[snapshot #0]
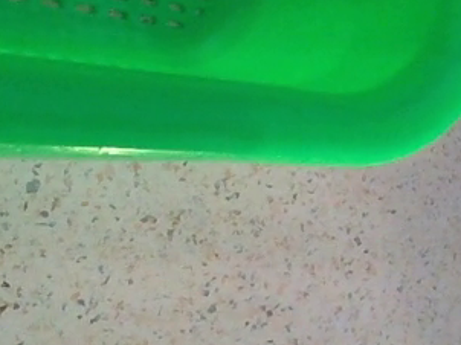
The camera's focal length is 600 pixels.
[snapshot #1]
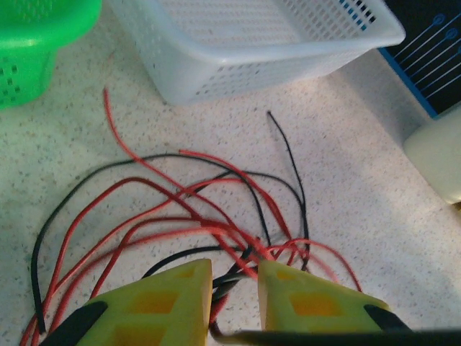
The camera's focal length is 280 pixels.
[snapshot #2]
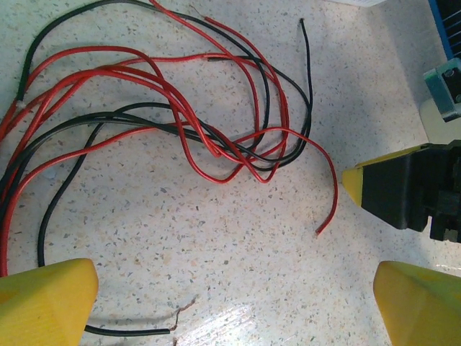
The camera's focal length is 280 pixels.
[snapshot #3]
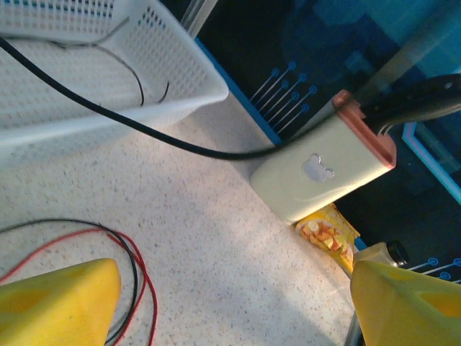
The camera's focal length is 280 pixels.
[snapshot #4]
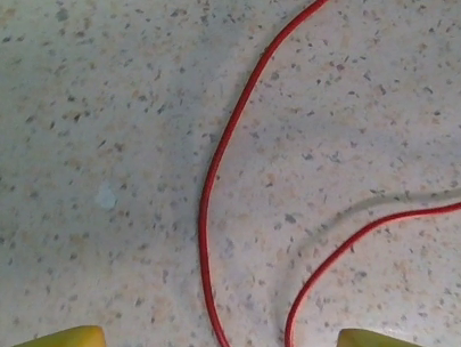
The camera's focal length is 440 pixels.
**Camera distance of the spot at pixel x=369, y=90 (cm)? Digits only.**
19.1

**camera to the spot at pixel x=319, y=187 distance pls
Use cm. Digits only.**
18.3

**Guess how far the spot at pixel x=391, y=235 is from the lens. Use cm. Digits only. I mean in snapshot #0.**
29.4

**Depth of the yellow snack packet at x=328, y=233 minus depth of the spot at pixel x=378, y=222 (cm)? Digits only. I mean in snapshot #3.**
-12.4

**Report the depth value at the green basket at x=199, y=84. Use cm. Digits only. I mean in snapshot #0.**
12.4

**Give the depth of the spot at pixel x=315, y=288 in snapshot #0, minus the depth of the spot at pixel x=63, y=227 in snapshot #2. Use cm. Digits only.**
9.5

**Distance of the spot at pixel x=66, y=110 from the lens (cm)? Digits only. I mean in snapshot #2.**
18.3

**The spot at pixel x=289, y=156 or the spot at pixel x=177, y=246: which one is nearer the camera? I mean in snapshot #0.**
spot at pixel x=289, y=156

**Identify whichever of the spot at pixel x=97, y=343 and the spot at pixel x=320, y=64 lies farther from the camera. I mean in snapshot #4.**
spot at pixel x=320, y=64

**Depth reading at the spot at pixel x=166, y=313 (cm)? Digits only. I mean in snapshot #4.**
16.6

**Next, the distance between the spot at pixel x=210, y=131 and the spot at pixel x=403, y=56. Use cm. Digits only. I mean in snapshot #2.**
38.6

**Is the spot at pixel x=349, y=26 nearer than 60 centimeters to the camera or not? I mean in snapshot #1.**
Yep

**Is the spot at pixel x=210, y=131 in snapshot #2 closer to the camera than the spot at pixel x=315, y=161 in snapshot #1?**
Yep

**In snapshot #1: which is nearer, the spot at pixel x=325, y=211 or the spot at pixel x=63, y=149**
spot at pixel x=63, y=149

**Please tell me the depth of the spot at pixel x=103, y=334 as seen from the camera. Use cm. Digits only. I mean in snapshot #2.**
16.5

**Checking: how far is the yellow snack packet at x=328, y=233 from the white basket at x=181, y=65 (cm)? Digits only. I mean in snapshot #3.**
38.5

